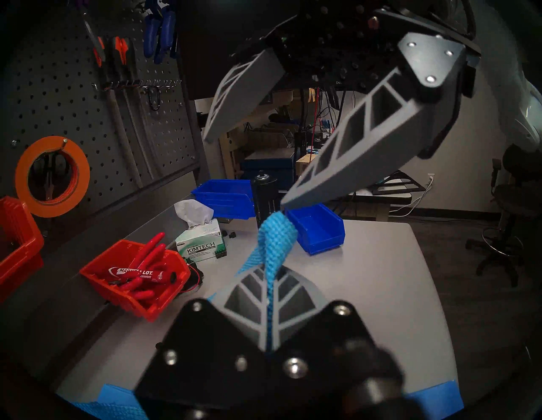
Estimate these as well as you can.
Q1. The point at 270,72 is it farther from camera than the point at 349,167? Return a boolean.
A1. true

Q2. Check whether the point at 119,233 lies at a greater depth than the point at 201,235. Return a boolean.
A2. false

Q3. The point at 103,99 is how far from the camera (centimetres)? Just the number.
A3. 33.1

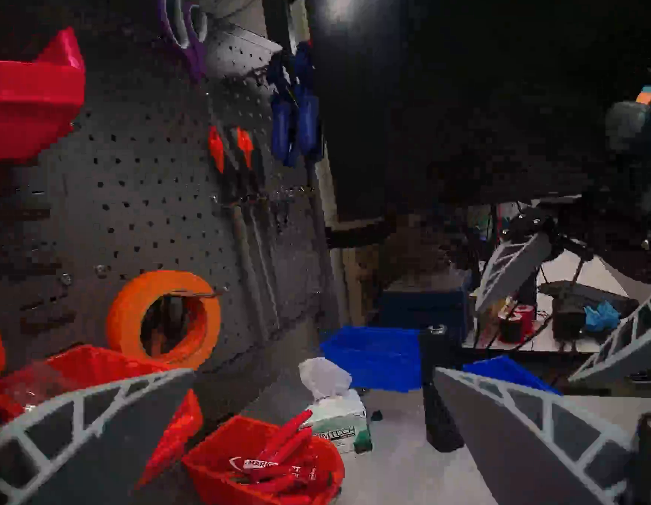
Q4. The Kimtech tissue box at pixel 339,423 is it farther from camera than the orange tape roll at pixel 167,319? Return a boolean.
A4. true

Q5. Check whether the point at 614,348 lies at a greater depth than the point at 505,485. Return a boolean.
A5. true

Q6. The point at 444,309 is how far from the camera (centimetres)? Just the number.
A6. 91.0

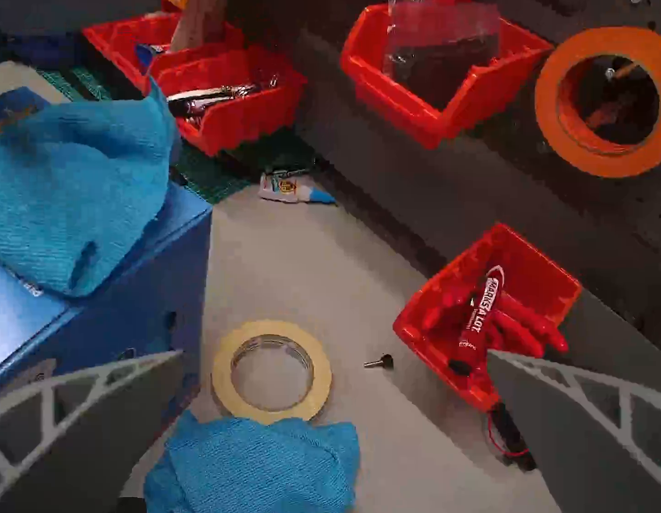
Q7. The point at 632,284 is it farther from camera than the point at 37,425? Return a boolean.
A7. true

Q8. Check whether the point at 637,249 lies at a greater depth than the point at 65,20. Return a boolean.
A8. true

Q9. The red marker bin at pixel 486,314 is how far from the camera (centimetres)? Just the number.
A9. 37.3

